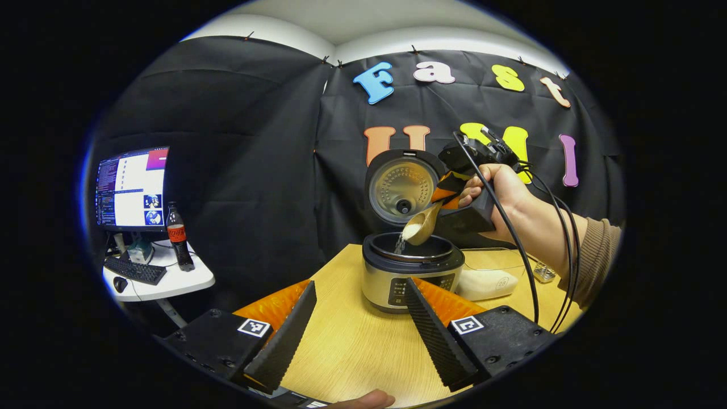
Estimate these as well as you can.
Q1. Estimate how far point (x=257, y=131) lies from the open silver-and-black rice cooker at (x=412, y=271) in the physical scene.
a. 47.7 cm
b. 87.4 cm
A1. b

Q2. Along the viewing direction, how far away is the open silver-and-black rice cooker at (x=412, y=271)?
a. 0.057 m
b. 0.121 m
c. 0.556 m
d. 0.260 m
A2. d

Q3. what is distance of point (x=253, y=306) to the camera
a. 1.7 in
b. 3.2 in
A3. b

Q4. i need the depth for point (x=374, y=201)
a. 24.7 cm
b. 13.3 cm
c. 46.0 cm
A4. c

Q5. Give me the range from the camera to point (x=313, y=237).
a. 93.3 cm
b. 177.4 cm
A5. a

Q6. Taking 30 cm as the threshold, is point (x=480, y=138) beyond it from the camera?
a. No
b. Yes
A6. b

